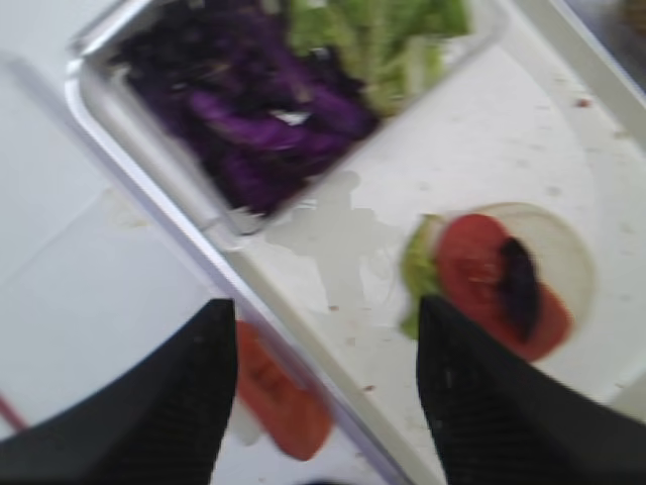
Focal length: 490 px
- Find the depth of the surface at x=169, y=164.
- It's about 31 centimeters away.
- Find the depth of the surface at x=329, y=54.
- It's about 29 centimeters away.
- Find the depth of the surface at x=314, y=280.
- It's about 31 centimeters away.
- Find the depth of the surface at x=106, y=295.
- It's about 32 centimeters away.
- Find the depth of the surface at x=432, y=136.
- It's about 31 centimeters away.
